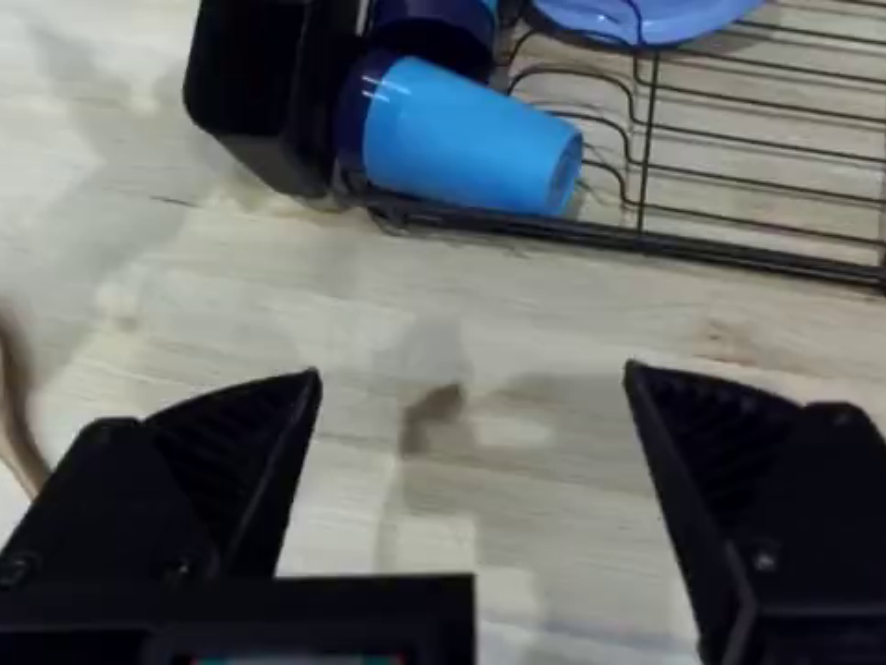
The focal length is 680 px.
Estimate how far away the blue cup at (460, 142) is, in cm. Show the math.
Physical size ≈ 13.3 cm
Endpoints: (339, 102), (575, 181)
Size in the image = √((575 − 339)² + (181 − 102)²) = 249 px
Depth = focal length × physical size / size in the image = 680 × 13.3 / 249 = 36.3 cm
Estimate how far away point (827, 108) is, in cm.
45.4
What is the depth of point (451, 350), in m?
0.43
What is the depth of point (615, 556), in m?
0.41
